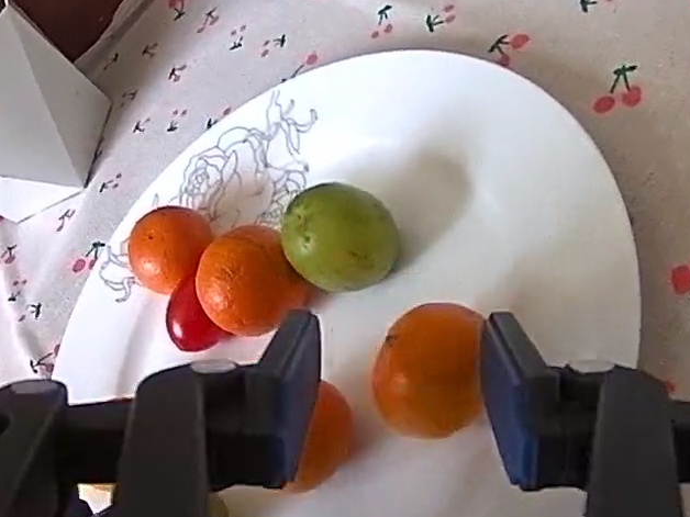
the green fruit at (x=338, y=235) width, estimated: 31 mm.
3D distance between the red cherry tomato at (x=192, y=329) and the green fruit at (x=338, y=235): 63 mm.
